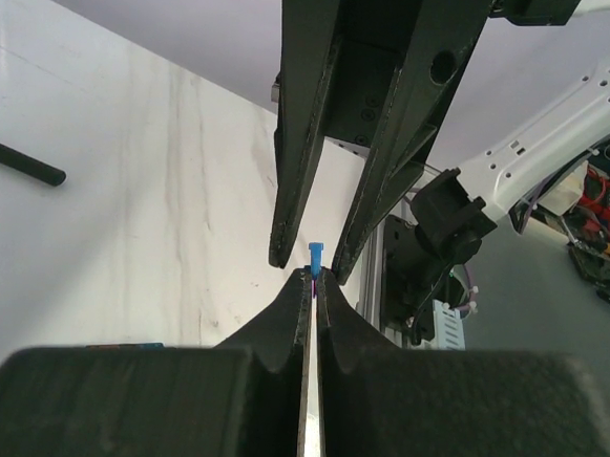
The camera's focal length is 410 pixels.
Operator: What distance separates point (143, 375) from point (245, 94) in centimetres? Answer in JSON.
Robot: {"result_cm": 70.8}
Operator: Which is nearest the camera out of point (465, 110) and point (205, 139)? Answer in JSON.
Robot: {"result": "point (205, 139)"}
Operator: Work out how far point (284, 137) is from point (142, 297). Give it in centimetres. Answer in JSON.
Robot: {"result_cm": 28.4}
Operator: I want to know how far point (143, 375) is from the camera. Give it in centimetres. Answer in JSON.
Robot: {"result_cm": 3.3}
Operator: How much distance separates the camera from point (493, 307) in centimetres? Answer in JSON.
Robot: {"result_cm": 59.9}
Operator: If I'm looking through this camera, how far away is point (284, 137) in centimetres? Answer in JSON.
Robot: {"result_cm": 14.2}
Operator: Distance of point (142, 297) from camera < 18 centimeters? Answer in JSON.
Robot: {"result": false}
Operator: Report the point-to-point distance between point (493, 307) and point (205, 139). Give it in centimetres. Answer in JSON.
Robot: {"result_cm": 47.9}
